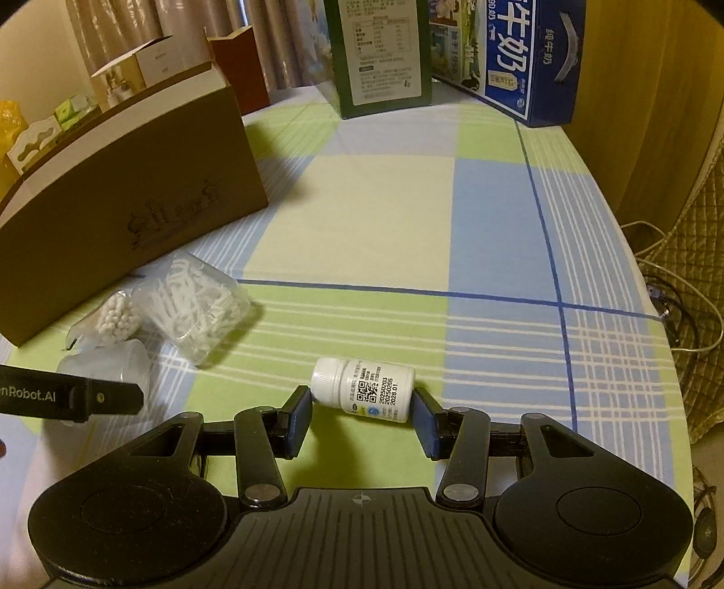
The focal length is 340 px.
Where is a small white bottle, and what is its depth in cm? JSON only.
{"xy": [360, 387], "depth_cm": 13.5}
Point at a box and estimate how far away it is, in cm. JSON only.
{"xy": [162, 168], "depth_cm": 21.2}
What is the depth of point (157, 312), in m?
0.199
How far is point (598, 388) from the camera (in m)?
0.158
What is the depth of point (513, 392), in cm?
16.7
